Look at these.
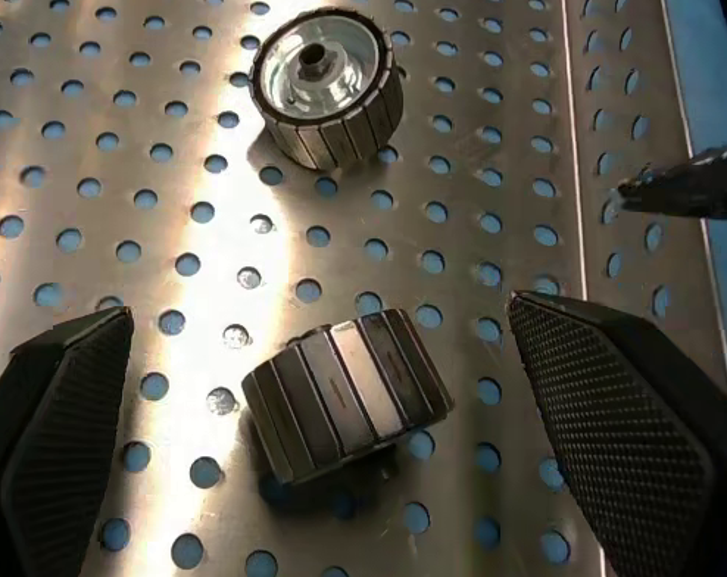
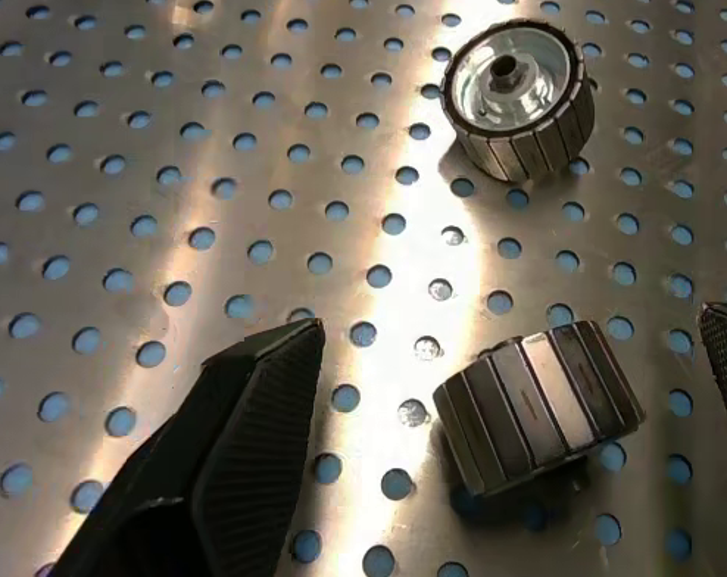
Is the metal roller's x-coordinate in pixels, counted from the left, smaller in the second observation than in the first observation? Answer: no
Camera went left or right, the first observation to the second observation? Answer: left
